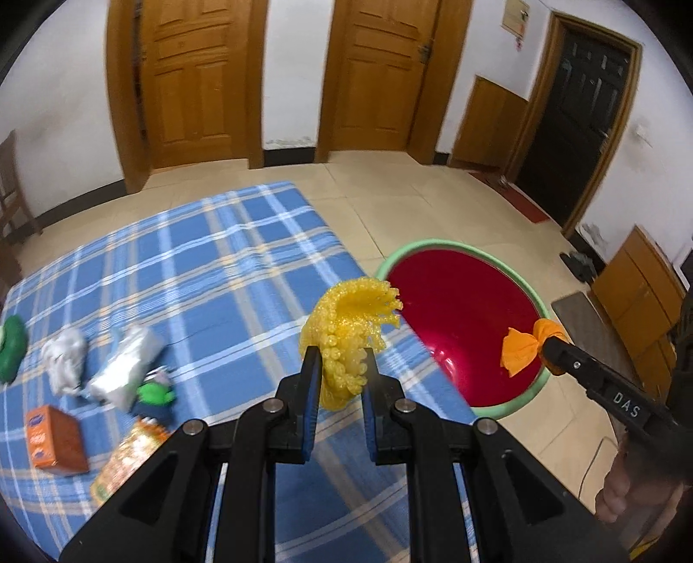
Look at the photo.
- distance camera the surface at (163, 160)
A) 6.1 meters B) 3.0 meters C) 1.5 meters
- C) 1.5 meters
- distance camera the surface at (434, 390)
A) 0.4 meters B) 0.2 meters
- B) 0.2 meters
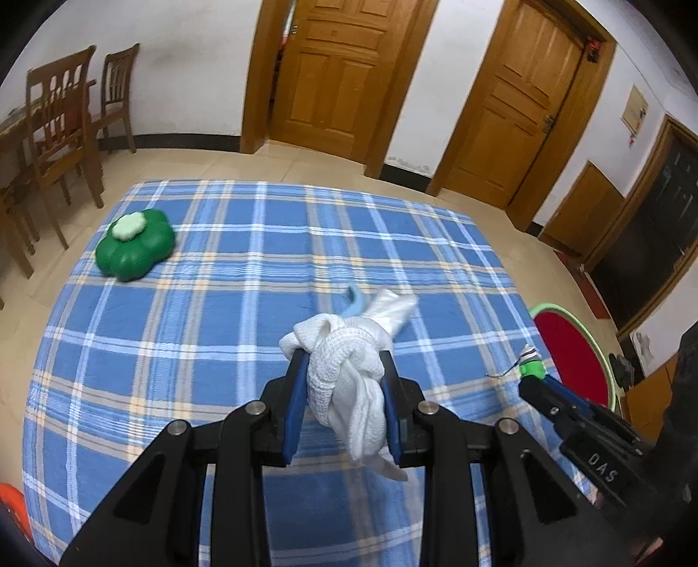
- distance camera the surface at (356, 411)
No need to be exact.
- 0.1 meters.
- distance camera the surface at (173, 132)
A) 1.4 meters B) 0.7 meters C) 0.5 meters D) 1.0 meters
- A) 1.4 meters
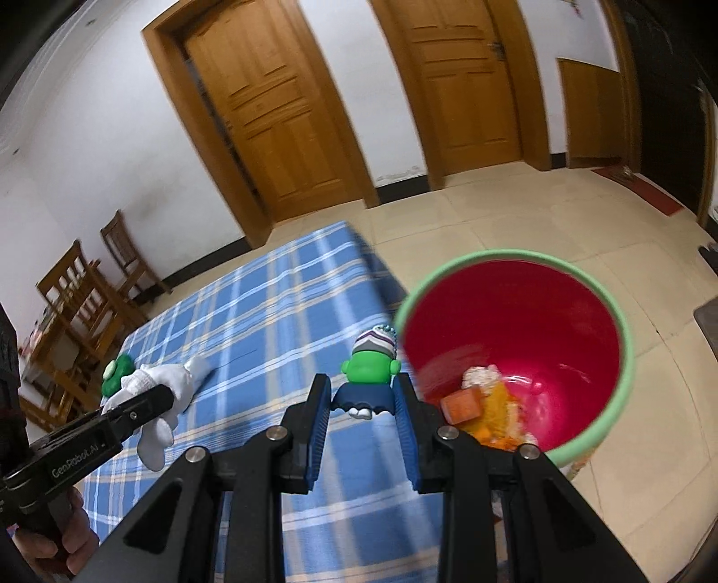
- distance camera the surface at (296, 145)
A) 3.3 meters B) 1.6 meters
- B) 1.6 meters
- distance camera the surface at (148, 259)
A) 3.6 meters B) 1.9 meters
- B) 1.9 meters
